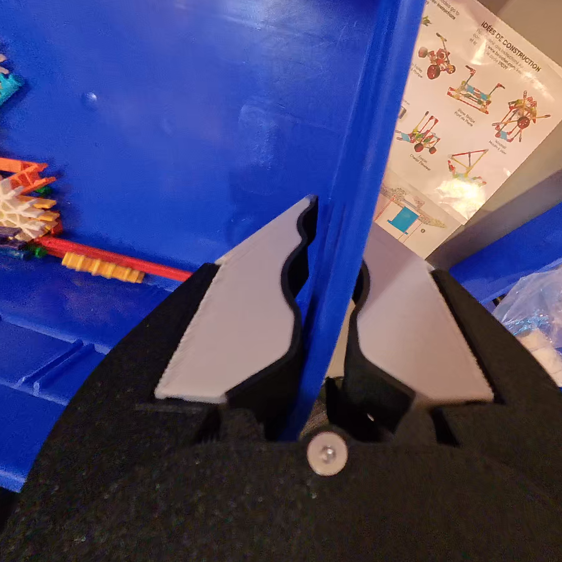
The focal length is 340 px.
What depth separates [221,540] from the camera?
4.9 cm

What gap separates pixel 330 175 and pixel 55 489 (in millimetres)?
139

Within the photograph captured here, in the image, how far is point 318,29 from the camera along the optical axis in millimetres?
134

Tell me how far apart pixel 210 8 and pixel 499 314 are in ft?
0.942

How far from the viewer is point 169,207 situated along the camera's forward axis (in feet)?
0.616

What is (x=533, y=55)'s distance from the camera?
0.232 meters

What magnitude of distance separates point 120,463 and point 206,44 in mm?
163

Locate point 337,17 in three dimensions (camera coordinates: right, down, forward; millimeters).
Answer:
(25, -114, 130)

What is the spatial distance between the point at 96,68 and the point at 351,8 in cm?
12.6

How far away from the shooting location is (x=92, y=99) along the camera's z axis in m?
0.175

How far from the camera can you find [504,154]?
0.885ft

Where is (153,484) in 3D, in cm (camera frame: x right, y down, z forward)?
(-1.7, 2.7, 5.5)

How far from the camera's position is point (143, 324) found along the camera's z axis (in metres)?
0.084

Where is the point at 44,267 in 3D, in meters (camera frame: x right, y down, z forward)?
(-0.129, -0.011, 0.213)

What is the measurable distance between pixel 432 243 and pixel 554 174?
0.128m

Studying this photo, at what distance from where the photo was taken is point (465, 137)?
10.85 inches

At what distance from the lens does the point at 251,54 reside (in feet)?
0.480
